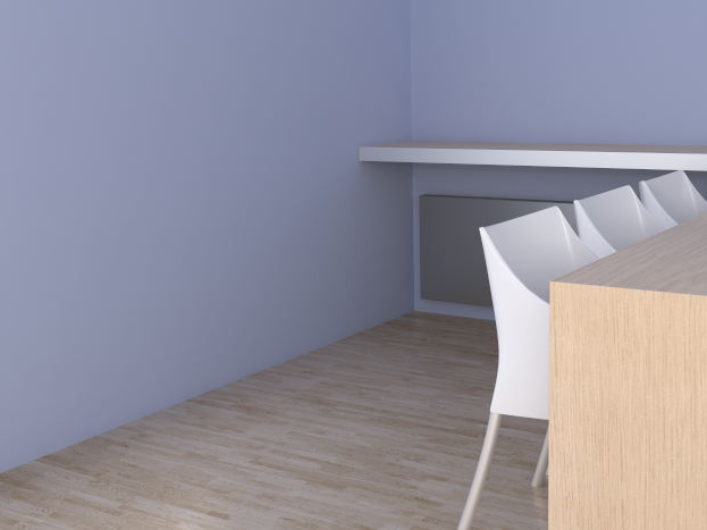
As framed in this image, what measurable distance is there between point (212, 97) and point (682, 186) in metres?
1.72

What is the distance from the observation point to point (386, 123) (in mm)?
4639

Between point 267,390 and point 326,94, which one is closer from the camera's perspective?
point 267,390

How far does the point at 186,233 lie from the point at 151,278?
225mm

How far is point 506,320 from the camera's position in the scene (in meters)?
2.27

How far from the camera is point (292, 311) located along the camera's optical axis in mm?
4156

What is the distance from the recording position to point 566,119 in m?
4.39

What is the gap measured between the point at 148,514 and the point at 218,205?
53.2 inches

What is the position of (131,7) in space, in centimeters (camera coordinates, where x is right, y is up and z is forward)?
(-73, 84, 329)

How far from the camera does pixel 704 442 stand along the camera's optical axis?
189cm

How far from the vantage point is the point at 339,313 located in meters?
4.45

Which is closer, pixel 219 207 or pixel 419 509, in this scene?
pixel 419 509

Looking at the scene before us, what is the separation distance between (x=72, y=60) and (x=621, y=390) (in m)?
2.00

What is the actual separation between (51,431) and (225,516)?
0.80 m

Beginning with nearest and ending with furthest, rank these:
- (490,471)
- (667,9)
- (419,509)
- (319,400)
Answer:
(419,509) → (490,471) → (319,400) → (667,9)

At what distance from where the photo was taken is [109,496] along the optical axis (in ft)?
9.28

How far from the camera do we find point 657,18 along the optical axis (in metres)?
4.10

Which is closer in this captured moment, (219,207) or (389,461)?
(389,461)

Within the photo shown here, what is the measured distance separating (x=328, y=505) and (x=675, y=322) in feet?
3.94

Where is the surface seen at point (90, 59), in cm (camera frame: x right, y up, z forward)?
(-83, 65, 317)

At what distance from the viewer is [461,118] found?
468 centimetres

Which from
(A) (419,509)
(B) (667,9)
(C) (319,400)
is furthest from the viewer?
(B) (667,9)

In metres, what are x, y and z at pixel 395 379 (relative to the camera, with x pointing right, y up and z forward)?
(0.16, -0.44, 3.85)
